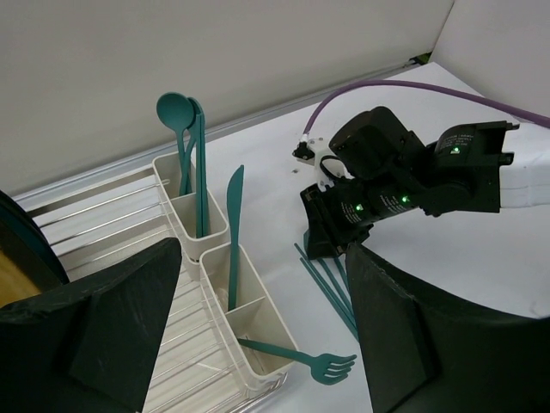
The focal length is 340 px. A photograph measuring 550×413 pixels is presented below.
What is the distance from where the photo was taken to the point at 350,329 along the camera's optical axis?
0.47 m

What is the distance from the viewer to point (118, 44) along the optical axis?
0.49 meters

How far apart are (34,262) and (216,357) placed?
0.23 m

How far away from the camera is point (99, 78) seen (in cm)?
52.0

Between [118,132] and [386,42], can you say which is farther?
[386,42]

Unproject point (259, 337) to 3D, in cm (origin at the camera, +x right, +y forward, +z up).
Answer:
(-1.7, 35.0, -13.3)

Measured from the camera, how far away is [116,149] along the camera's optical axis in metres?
0.63

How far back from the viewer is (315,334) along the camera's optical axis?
18.24 inches

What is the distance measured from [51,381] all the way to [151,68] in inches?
22.49

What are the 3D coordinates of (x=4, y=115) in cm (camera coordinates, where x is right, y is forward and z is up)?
(-39.7, 49.1, 13.8)

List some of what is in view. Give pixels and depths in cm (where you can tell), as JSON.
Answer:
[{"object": "knife", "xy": [234, 216], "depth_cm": 32.2}, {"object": "containers", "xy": [225, 285], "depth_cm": 37.6}, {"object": "fork", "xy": [331, 369]}]

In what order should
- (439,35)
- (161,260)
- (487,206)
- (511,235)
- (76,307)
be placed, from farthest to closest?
(439,35), (511,235), (487,206), (161,260), (76,307)

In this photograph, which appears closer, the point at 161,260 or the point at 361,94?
the point at 161,260

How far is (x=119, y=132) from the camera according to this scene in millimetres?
609

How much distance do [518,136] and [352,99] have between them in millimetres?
511

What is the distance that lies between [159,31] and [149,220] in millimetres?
289

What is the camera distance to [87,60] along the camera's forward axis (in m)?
0.49

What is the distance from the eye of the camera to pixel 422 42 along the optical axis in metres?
0.85
